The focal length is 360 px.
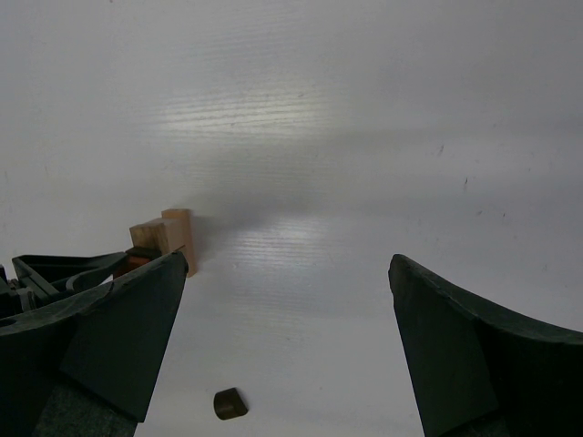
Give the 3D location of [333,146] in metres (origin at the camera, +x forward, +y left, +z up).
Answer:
(0.333, -0.032, 0.066)

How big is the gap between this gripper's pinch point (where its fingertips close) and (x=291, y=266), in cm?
22.6

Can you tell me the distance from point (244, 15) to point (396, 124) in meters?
0.170

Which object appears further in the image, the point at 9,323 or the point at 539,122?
the point at 539,122

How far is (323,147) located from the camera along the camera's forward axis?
0.336m

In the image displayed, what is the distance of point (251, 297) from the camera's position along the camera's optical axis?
0.393 metres

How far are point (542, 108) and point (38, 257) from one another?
1.355 ft

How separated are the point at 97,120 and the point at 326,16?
0.266 m

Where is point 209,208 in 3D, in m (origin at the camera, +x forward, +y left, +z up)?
(0.380, 0.094, 0.008)

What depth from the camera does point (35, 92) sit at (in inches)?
15.65

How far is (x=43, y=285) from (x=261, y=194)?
199 millimetres

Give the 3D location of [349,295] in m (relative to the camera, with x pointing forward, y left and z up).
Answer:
(0.365, -0.051, -0.080)

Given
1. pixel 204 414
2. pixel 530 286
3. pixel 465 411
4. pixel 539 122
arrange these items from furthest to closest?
pixel 204 414, pixel 530 286, pixel 539 122, pixel 465 411

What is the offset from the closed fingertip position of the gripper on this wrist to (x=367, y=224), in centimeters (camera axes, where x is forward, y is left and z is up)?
(19.4, -7.1, 1.1)

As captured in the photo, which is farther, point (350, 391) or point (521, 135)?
point (350, 391)

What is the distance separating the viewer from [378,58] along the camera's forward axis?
30.6cm

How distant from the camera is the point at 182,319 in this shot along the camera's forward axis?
1.390 ft

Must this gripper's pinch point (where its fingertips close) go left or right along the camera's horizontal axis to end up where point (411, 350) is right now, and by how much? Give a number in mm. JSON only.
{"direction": "right", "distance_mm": 43}

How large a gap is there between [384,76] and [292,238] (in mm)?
174

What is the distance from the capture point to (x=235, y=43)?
0.332m

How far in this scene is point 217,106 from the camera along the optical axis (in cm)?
35.1

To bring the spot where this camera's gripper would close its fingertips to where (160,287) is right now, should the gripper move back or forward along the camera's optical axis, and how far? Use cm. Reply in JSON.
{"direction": "back", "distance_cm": 2.3}

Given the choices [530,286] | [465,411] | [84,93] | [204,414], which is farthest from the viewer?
[204,414]

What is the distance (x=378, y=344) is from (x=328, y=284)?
82 mm

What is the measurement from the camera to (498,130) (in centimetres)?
29.7

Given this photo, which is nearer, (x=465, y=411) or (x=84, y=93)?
(x=465, y=411)

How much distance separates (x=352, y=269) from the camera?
14.06 inches
